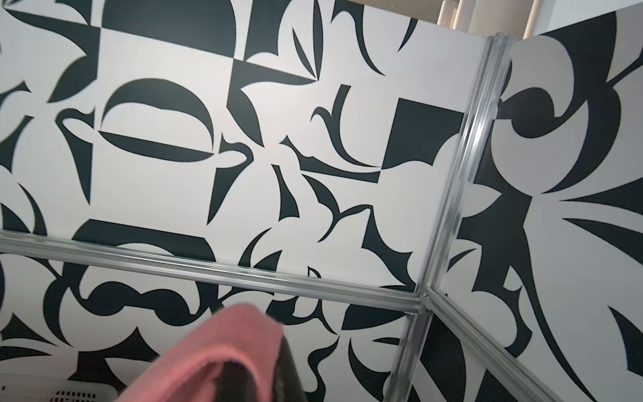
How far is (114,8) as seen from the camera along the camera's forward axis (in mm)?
436

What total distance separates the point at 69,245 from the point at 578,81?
87.2 cm

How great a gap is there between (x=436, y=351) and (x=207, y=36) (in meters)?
0.715

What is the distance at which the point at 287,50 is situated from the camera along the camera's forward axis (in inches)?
20.13

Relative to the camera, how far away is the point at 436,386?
634 mm

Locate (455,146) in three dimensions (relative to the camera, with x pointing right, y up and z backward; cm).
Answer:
(25.8, 10.4, -62.0)

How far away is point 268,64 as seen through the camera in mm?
510

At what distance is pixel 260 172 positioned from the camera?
1.828 feet

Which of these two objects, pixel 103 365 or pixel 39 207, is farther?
pixel 103 365

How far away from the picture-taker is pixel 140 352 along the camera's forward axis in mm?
605

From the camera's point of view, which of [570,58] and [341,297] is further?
[341,297]

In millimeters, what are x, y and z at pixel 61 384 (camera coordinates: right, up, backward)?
(-558, -369, -576)

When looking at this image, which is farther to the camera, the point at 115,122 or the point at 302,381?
the point at 302,381

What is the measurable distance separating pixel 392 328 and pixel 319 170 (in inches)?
14.92

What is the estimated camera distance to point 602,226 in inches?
16.19

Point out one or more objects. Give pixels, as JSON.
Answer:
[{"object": "pink fabric", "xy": [194, 369]}]

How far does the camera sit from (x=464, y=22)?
83.7 cm

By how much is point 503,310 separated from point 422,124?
32.3 cm
